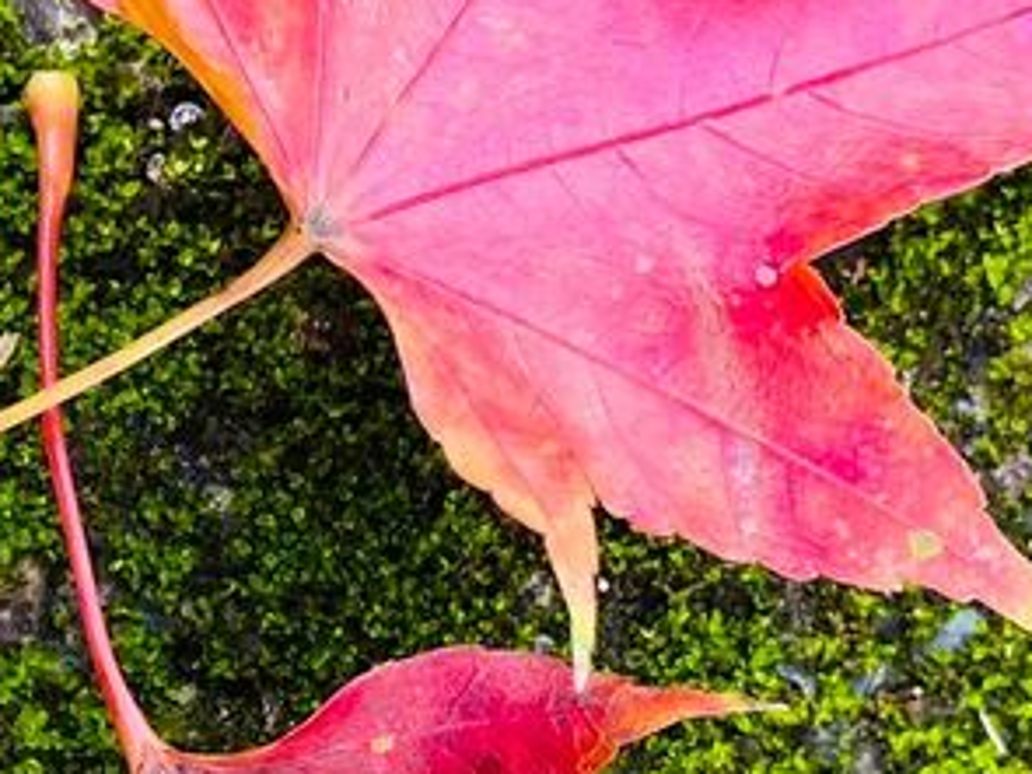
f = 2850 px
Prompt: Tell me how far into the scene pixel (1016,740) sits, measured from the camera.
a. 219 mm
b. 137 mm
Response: b

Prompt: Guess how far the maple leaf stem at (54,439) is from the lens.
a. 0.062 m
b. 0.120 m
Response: b

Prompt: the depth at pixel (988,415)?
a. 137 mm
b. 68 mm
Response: a

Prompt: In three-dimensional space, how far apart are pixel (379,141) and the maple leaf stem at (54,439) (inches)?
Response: 0.7 in.

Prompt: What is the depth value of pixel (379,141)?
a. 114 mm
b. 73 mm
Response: a

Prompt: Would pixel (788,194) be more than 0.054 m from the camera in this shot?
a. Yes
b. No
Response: a

